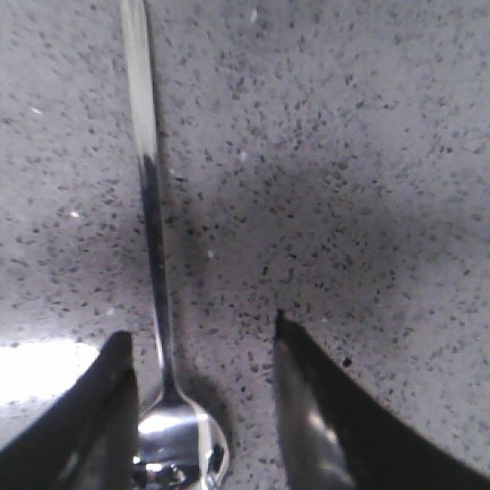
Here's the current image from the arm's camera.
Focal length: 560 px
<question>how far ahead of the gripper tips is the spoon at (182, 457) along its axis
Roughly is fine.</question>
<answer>about 6 cm</answer>
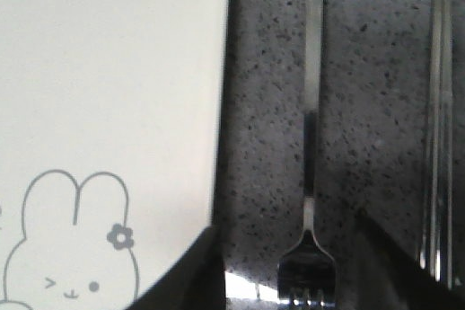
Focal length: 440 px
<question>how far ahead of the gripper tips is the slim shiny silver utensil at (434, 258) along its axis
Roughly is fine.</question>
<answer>about 6 cm</answer>
